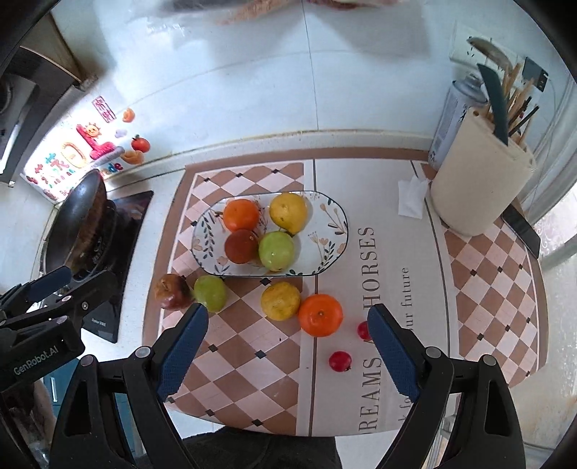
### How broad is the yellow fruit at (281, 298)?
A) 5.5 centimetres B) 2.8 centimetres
A) 5.5 centimetres

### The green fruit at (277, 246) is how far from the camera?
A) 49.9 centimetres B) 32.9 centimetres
B) 32.9 centimetres

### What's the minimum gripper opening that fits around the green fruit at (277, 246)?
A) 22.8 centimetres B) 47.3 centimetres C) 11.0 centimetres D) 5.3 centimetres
D) 5.3 centimetres

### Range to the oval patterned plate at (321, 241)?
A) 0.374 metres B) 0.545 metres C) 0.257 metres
A) 0.374 metres

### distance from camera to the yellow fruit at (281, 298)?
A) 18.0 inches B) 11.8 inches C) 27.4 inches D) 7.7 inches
B) 11.8 inches

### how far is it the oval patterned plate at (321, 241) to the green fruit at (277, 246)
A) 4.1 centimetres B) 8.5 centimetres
B) 8.5 centimetres

